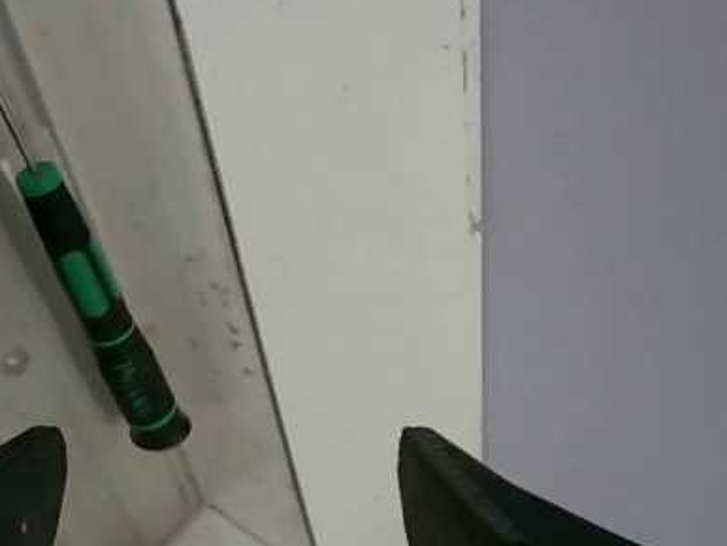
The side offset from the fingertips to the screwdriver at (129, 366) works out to 29 mm left.
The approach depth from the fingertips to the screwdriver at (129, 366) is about 46 mm.
